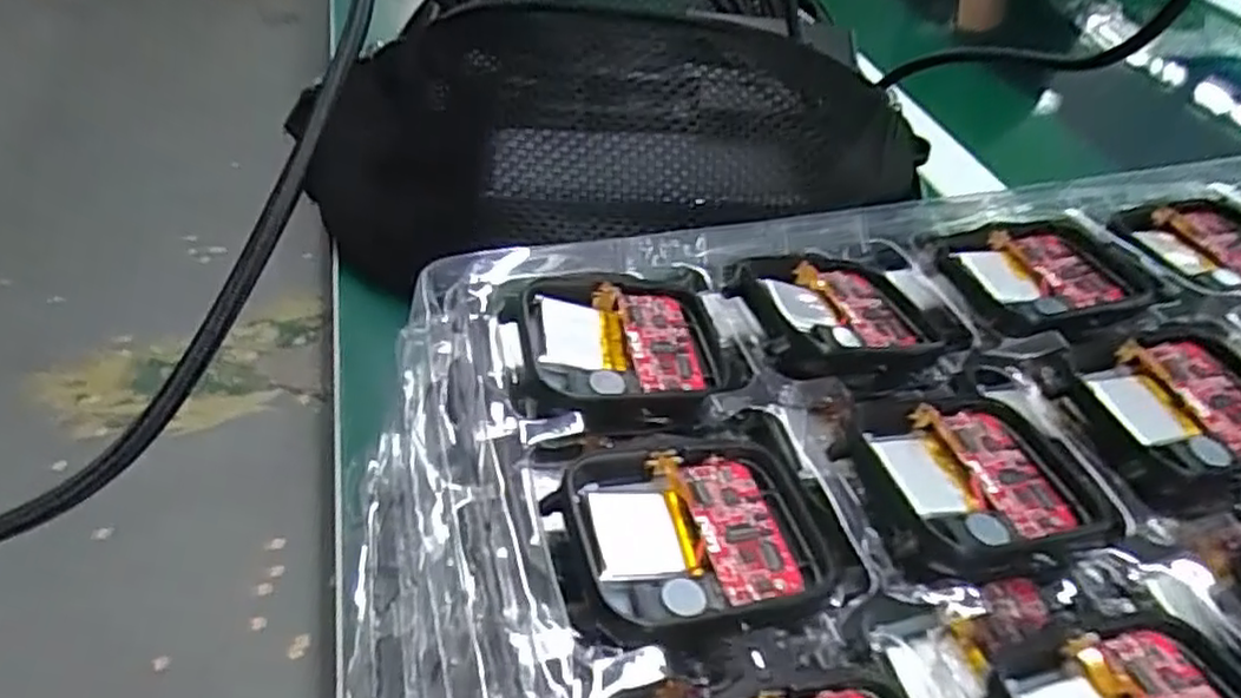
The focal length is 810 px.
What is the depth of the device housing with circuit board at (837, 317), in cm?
18.9
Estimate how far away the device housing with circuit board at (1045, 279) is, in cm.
20.3
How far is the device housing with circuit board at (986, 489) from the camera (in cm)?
15.4
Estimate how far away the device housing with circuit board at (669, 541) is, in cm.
14.3
